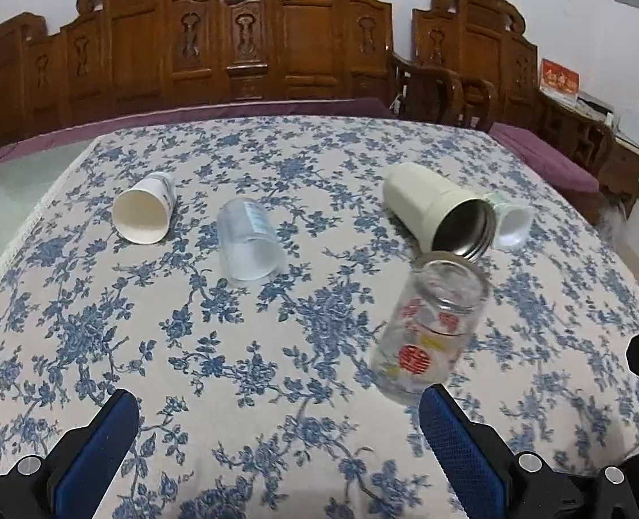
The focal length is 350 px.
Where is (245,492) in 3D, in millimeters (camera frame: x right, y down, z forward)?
(-44, 149, 185)

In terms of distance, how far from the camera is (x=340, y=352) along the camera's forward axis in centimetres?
28.2

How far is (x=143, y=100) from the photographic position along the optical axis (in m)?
1.196

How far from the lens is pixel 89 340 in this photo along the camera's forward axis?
0.261m

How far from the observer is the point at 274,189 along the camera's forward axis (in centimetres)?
48.0

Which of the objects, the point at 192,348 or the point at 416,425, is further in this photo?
the point at 192,348

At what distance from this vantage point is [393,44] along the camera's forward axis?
1256 mm

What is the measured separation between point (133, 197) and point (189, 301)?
141 millimetres

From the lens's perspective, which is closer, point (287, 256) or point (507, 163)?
point (287, 256)

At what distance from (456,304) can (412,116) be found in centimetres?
107.8

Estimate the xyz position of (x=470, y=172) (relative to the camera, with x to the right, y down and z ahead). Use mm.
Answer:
(286, -166, 605)

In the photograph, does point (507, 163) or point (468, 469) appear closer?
point (468, 469)

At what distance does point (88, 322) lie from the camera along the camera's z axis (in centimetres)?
27.7

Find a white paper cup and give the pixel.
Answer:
(144, 209)

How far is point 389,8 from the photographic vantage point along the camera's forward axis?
117.9cm

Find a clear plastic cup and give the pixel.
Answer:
(249, 240)

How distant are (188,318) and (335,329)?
13.1cm

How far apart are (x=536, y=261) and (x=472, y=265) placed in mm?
269

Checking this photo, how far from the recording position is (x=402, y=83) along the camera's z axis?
1214 millimetres
